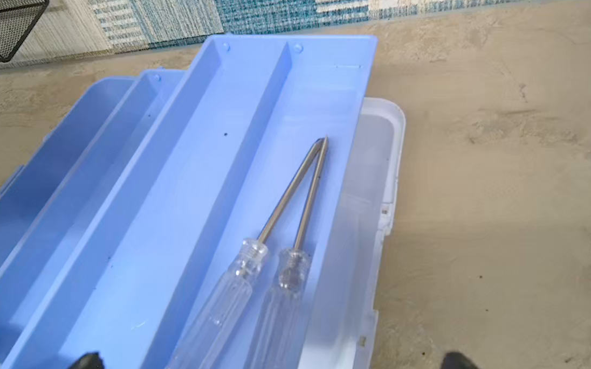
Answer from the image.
Between the point at [27, 236] and the point at [459, 235], what's the distance, in millimetres?
Answer:
309 millimetres
distance from camera to the point at [36, 169], in millimetres?
Answer:
335 millimetres
i need the depth for the point at [142, 51]
[millimetres]
Answer:
567 millimetres
How far from the point at [340, 361] is the point at [414, 344], in millimetres?
Answer:
50 millimetres
Please report the distance between the lens and the point at [414, 344]. [millimetres]
Answer:
251 millimetres
Out of the point at [495, 338] and the point at [459, 235], which one is the farther away?
Answer:
the point at [459, 235]
In three-dimensional space, how far apart are the point at [142, 51] and the point at [495, 338], in millimetres?
Answer:
574 millimetres
